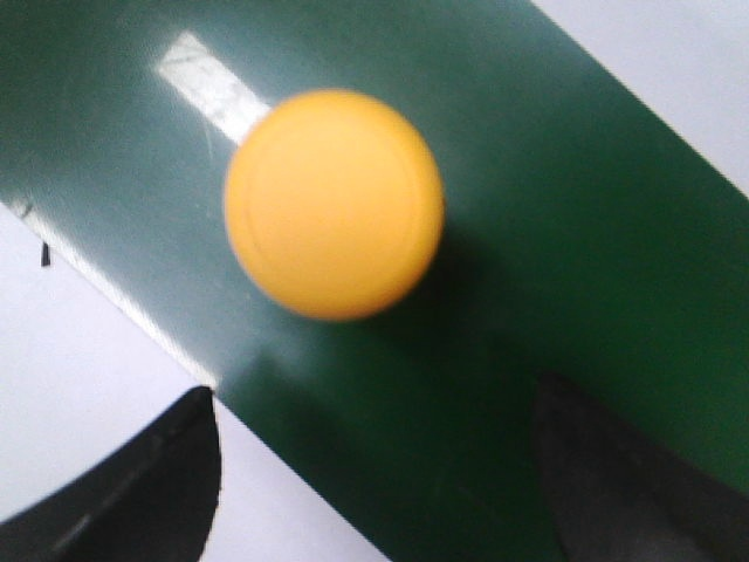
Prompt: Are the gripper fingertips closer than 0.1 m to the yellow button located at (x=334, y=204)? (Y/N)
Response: Y

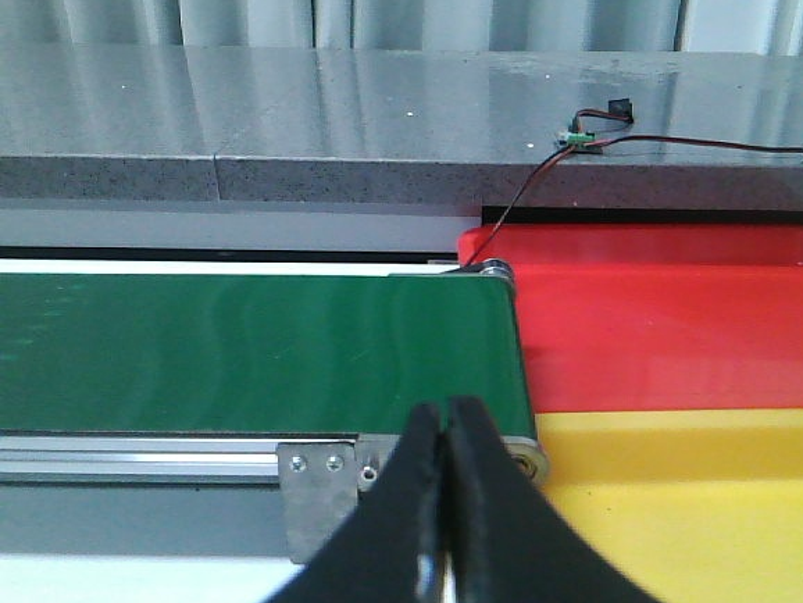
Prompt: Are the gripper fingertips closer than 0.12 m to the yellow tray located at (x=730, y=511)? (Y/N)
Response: N

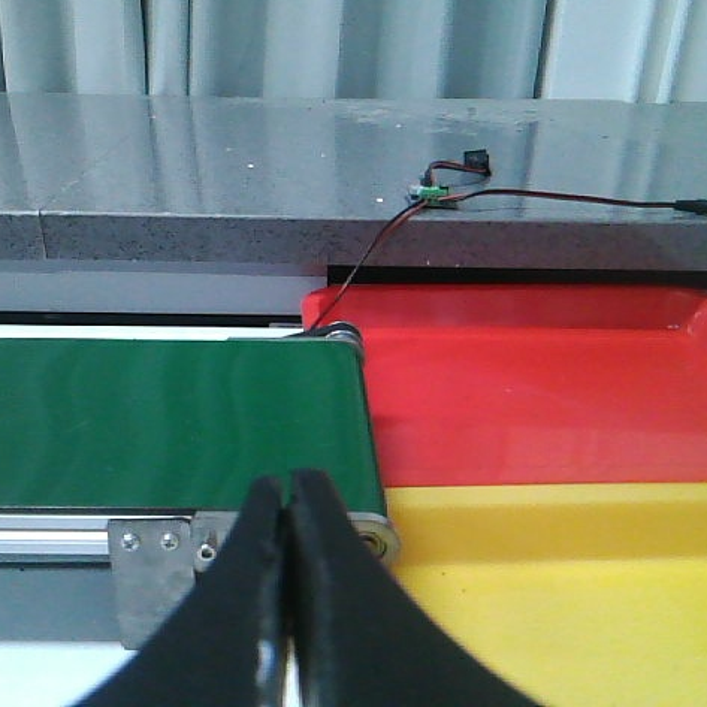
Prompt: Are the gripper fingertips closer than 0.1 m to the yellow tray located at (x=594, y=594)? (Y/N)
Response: N

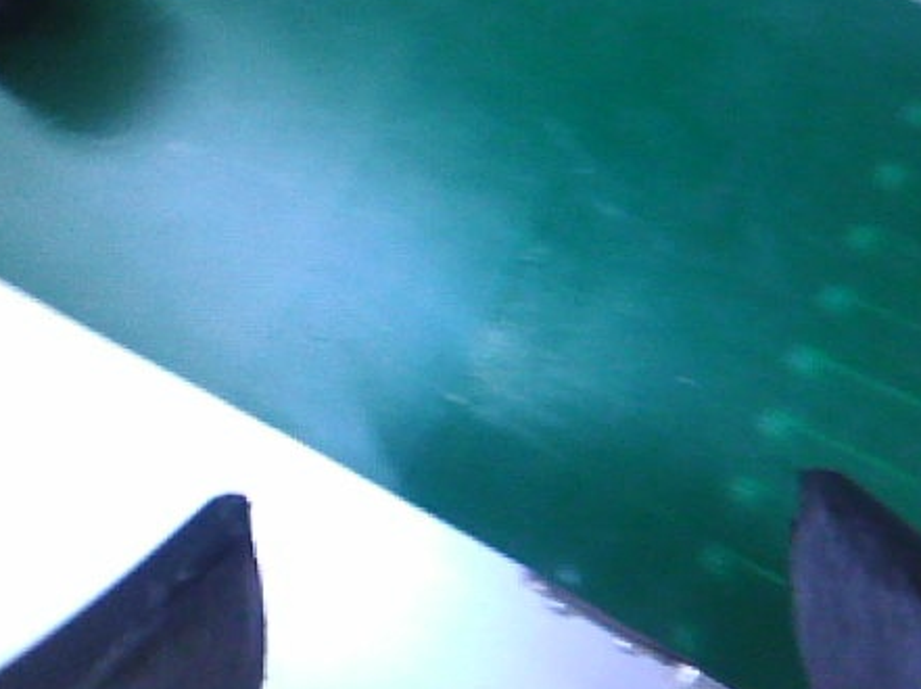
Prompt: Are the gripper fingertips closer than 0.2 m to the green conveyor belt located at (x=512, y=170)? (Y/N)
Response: Y

